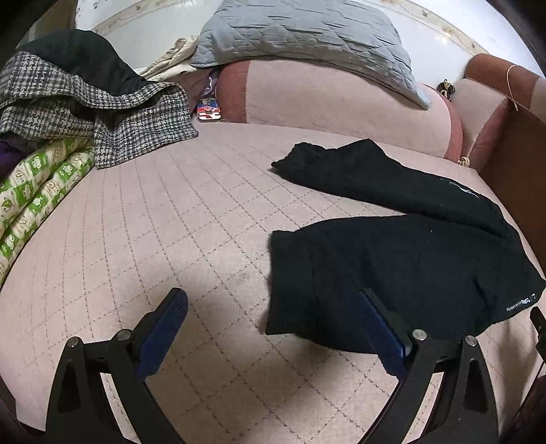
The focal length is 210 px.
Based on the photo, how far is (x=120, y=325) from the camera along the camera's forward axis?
13.3 centimetres

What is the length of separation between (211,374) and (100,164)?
0.441 m

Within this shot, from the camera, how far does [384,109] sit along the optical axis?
17.32 inches

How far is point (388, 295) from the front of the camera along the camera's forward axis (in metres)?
0.165

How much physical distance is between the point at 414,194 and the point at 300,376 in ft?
0.955

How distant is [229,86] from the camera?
46.7 centimetres

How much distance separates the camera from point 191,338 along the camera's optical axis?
138 mm

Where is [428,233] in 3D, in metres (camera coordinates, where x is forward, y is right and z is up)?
(0.226, 0.213, -0.007)

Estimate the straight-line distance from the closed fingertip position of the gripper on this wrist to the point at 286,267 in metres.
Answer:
0.059

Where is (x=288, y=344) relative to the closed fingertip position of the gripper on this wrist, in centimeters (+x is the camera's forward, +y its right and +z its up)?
(1.1, 1.3, -5.3)

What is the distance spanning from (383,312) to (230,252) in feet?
0.499

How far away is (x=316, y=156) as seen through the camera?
0.324 m

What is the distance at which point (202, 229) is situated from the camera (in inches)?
8.69

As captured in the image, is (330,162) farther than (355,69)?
No

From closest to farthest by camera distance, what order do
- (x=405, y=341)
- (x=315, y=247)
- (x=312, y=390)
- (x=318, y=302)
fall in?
1. (x=405, y=341)
2. (x=312, y=390)
3. (x=318, y=302)
4. (x=315, y=247)

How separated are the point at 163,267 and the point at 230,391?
129 mm

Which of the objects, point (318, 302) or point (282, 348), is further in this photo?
point (318, 302)

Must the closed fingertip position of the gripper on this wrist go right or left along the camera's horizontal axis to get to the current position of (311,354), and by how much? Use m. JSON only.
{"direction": "right", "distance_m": 0.031}

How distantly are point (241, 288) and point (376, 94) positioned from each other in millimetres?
572

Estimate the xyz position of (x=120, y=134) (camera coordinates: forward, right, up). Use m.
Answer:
(0.348, -0.344, 0.214)

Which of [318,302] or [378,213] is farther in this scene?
[378,213]

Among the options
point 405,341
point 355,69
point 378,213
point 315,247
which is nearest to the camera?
point 405,341

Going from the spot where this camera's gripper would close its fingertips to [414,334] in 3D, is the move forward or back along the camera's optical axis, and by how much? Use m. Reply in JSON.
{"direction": "back", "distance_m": 0.070}

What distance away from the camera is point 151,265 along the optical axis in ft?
0.597

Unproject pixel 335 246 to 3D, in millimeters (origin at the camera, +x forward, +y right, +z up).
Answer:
(202, 64, -18)

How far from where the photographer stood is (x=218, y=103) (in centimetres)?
50.6

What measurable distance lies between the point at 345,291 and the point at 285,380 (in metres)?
0.091
